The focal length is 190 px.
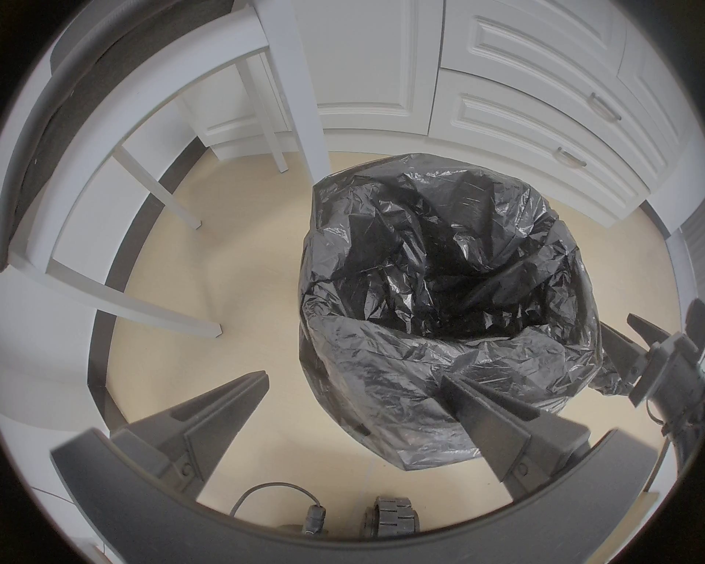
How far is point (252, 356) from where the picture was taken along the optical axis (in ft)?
1.13

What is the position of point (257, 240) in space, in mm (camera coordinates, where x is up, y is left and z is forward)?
(105, 237, 440)

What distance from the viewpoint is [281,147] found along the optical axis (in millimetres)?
537

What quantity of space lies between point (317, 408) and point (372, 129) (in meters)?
0.66

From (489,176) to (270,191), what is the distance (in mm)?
545

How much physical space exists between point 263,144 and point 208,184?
0.860 feet

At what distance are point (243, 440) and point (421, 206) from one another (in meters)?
0.50

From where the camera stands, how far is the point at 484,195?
12.7 centimetres

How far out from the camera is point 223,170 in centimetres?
58.3

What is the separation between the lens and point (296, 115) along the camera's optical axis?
5.16 inches

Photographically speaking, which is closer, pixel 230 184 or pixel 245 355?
pixel 245 355

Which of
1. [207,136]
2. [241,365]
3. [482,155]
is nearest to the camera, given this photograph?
[241,365]

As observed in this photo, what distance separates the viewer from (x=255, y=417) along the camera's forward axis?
0.988 ft

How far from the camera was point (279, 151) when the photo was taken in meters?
0.46

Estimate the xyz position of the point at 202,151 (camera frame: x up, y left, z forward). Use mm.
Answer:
(654, 744, 670)

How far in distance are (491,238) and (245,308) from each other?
440 millimetres

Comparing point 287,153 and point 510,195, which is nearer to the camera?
point 510,195

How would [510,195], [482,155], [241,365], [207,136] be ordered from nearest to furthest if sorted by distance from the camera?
[510,195], [241,365], [482,155], [207,136]

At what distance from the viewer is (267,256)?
16.55 inches

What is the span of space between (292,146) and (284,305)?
52.8 cm

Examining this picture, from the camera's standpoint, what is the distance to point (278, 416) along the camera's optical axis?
300mm

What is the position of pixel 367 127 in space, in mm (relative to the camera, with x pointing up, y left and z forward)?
(415, -41, 419)

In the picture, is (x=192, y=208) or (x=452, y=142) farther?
(x=192, y=208)
